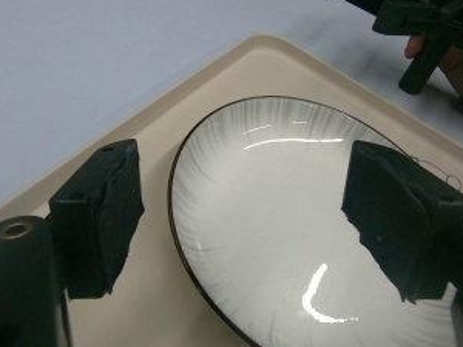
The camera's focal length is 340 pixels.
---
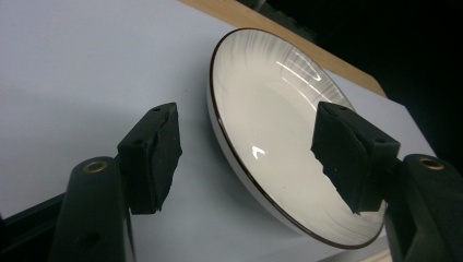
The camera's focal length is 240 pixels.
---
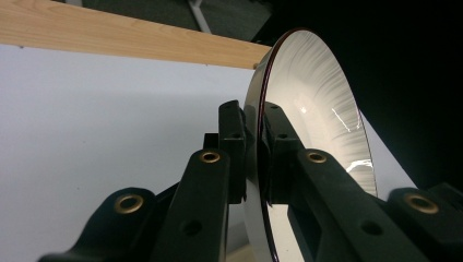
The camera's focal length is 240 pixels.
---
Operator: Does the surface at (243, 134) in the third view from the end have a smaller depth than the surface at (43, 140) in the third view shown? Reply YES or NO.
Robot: NO
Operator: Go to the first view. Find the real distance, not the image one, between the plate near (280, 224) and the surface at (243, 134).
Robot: 2.6 inches
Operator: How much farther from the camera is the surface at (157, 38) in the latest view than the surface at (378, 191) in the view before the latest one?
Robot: 10.4 inches
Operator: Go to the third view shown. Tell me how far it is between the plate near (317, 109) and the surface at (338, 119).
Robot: 0.9 inches
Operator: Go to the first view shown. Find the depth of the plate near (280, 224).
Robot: 8.6 inches
